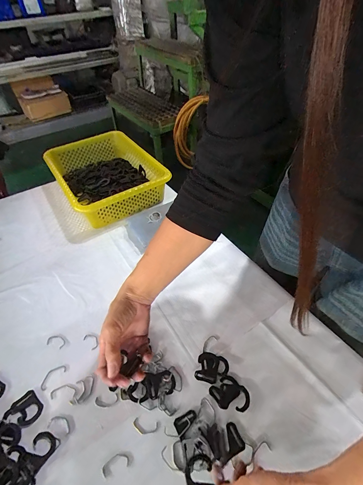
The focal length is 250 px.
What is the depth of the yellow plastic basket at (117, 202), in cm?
74.0
